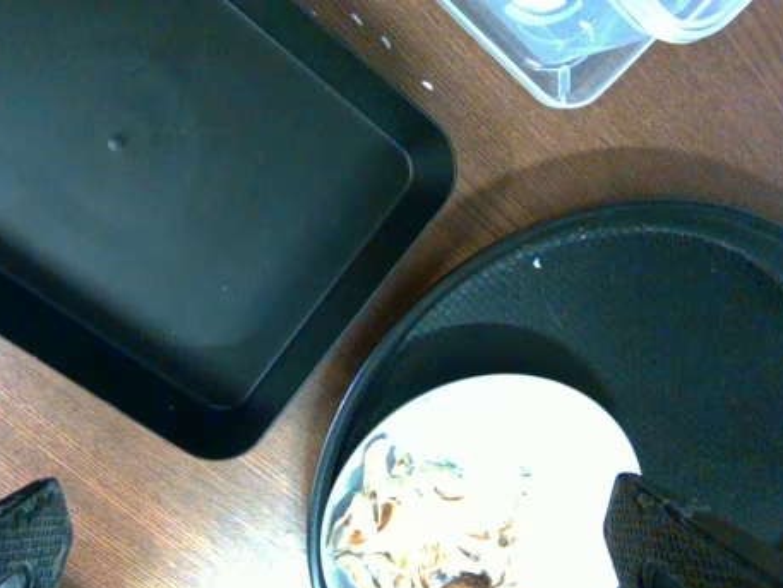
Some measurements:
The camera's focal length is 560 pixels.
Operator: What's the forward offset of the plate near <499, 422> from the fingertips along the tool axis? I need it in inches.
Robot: 7.2 in.
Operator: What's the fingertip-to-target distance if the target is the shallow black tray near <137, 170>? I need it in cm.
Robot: 22.3 cm.
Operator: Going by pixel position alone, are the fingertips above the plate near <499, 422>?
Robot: No.
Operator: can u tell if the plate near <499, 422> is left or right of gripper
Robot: Right.
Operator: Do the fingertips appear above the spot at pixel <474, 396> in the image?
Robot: No.
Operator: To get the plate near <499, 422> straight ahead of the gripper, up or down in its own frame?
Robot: Down.
